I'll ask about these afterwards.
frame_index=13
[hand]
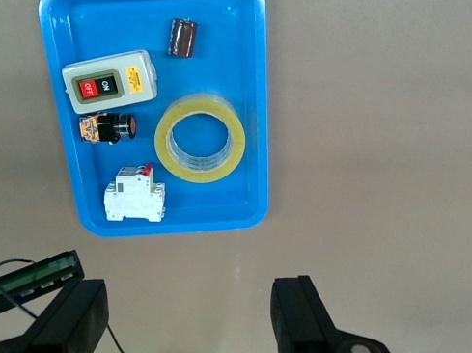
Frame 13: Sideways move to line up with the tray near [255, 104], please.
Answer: 6.3 cm to the right
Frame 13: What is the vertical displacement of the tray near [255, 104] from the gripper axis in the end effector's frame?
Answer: 10.0 cm up
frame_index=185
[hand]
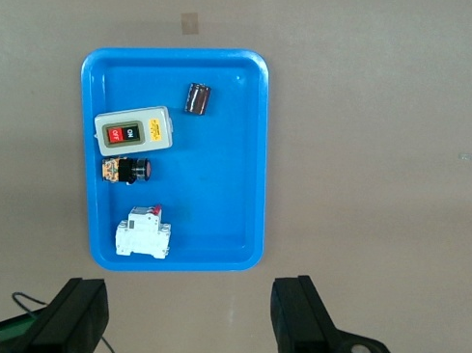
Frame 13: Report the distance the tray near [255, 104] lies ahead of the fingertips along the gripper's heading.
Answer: 31.9 cm
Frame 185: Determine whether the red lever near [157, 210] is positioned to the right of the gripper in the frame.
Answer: Nope
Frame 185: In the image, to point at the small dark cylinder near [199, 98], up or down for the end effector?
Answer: Up
